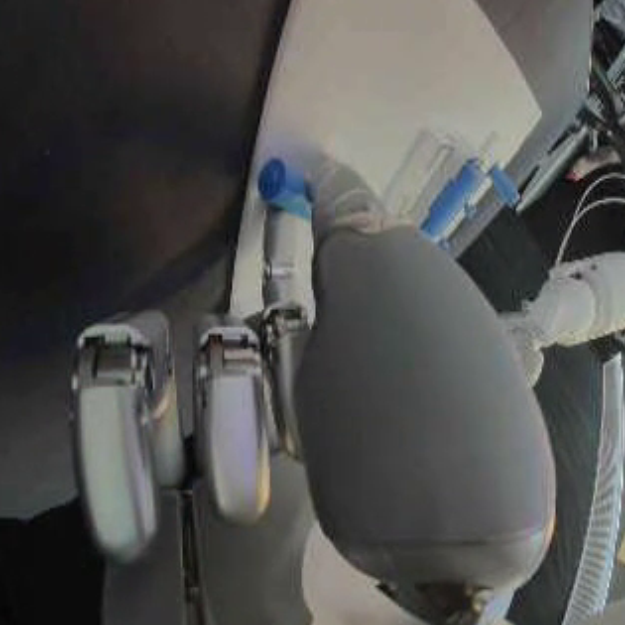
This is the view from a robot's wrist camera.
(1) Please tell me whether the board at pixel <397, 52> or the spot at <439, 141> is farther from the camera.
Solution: the spot at <439, 141>
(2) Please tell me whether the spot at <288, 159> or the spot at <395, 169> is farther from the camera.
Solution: the spot at <395, 169>
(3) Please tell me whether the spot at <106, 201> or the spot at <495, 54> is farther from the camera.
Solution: the spot at <495, 54>
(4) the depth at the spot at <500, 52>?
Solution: 11.5cm
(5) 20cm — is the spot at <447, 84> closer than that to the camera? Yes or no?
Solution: yes
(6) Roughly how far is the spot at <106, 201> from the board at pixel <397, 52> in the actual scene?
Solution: 12.8cm
